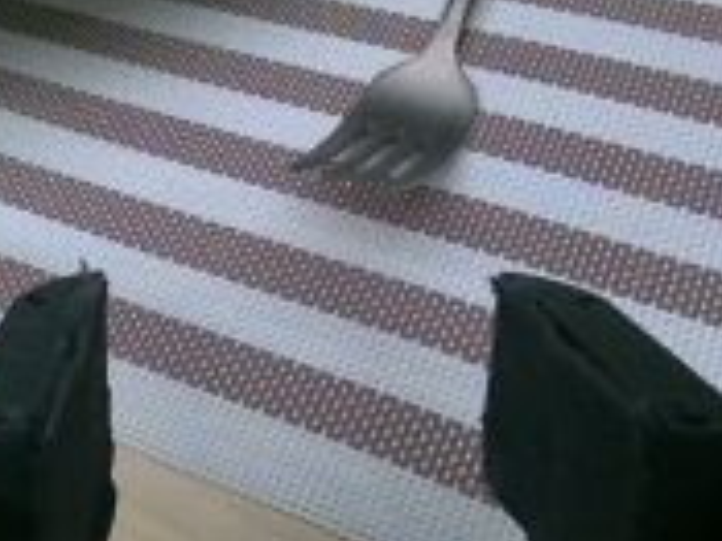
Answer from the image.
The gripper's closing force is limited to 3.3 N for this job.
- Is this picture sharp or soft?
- Soft and a little blurry
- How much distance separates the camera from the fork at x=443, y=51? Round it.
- 20 centimetres
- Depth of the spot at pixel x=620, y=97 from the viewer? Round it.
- 19 centimetres
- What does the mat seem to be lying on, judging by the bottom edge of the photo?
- The mat seems to be lying on a pale, wood-coloured surface.
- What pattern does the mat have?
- It has alternating white and brownish-red stripes with a woven texture.
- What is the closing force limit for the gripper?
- The closing force limit is 3.3 N.
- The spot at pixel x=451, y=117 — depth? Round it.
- 18 centimetres
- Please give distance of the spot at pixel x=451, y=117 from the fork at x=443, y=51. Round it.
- 2 centimetres
